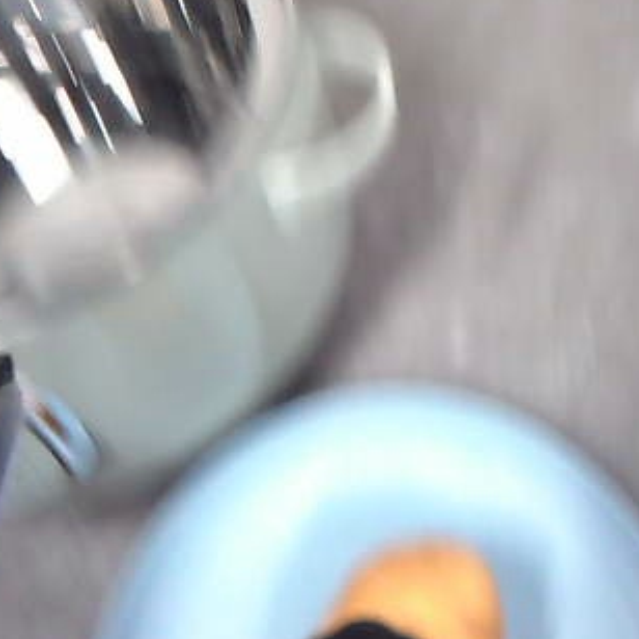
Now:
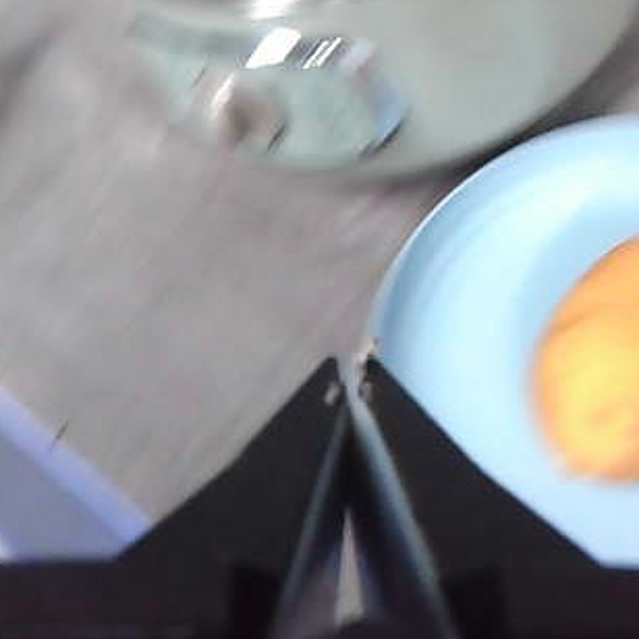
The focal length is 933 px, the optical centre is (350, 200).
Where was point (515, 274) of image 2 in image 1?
[253, 606]
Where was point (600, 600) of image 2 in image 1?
on the gripper
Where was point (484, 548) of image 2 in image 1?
on the gripper
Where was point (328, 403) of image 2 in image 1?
on the gripper
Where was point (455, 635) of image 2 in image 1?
on the gripper
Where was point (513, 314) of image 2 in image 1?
out of view
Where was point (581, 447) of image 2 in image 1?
out of view
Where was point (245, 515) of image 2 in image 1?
on the gripper
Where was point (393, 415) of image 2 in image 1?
on the gripper
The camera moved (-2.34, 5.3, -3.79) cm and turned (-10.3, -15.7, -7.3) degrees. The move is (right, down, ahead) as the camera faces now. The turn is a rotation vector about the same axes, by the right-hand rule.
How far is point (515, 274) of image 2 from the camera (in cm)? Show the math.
Match in image 1: (253, 606)
Lens distortion: small
With the camera's turn undone = (253, 606) rotated by (10.3, 15.7, 7.3) degrees = (471, 421)
Parallax in y = 421 - 274 = 147 px
Pixels from centre = 421 - 200 = 221 px
Depth = (focal length × move down - pixels from centre × move ahead) / parallax = (933 × 5.3 - 221 × (-3.79)) / 147 = (4944.9 - (-837.59)) / 147 = 5782.49 / 147 = 39.3 cm
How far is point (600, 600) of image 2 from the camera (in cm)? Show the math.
Match in image 1: it moves with the camera, so can't triangulate
Depth ≈ 5.6 cm
